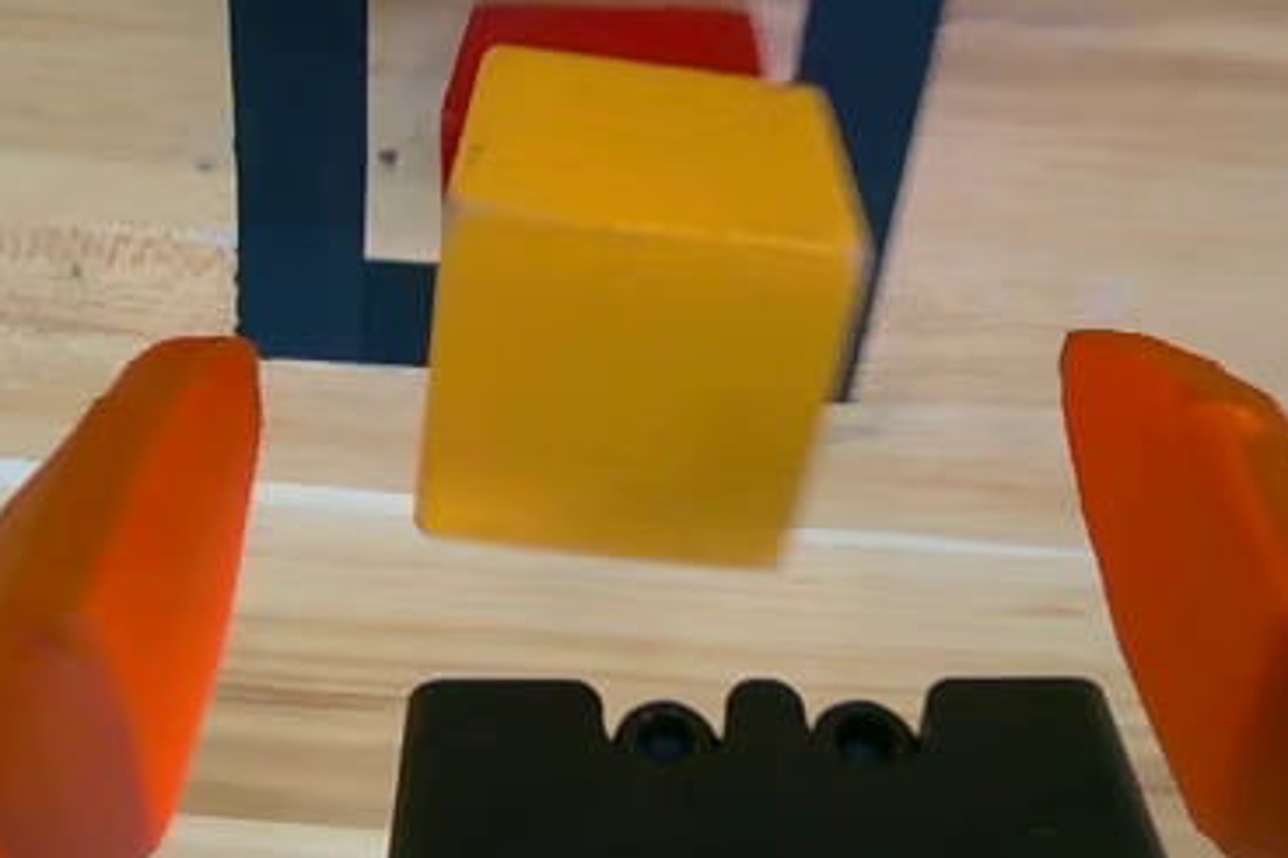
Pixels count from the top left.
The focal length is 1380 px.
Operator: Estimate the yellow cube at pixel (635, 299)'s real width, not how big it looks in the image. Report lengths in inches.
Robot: That'd be about 1.5 in.
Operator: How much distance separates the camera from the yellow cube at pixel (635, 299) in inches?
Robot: Close to 5.0 in.
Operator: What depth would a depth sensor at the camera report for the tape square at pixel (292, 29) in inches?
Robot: The depth is 7.8 in.
